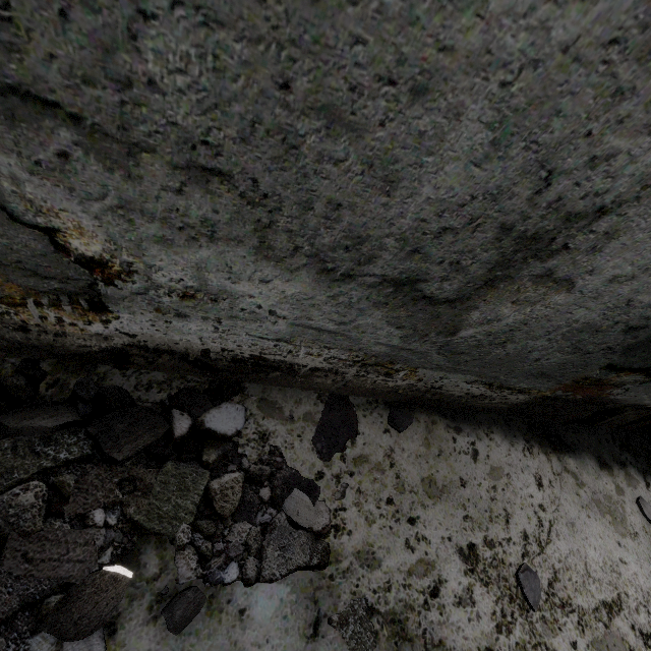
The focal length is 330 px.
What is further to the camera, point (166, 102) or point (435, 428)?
point (435, 428)

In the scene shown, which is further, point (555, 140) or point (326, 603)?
point (326, 603)

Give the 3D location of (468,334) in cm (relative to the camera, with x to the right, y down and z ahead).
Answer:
(71, 4, 161)

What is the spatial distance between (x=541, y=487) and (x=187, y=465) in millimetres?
2309

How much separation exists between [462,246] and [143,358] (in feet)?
5.15

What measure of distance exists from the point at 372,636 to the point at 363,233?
1.73 meters

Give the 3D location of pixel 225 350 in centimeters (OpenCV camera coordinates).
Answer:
(-50, 13, 164)

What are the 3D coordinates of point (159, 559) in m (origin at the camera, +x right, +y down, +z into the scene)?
(-0.69, 0.97, 1.34)

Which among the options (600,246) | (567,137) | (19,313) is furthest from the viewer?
(19,313)

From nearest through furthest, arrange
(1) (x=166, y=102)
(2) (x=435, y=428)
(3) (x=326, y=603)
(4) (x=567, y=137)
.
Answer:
(1) (x=166, y=102)
(4) (x=567, y=137)
(3) (x=326, y=603)
(2) (x=435, y=428)

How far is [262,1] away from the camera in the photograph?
0.64 meters

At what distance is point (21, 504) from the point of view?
112 centimetres

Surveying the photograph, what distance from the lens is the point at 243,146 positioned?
854mm

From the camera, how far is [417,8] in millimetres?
654

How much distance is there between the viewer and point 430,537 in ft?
5.87

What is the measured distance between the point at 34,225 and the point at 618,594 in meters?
3.48

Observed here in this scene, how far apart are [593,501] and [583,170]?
251cm

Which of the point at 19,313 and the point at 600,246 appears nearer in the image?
the point at 600,246

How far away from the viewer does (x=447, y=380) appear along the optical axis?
2016 mm

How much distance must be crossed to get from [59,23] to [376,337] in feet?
4.57

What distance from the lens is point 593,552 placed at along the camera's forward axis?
2.10 meters

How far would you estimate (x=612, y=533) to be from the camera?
224 centimetres

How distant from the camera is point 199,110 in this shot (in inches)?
30.8
